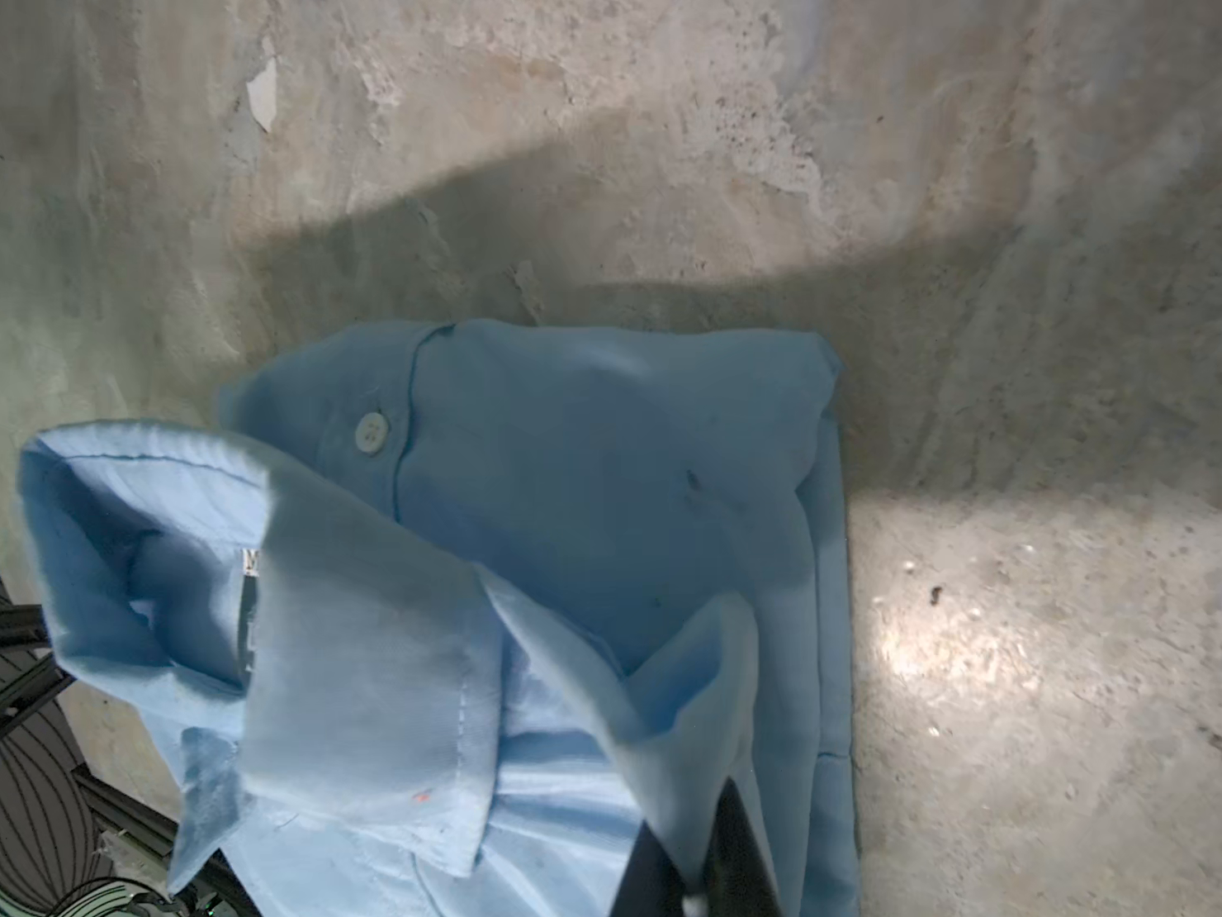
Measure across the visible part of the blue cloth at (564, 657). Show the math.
Actual size ~ 22.7 cm
Opposite edges: (64, 666), (848, 652)
Size in the image = sqrt((848 - 64)**2 + (666 - 652)**2) = 784 px
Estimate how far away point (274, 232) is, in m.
0.200
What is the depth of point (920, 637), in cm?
13.6
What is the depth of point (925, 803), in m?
0.148
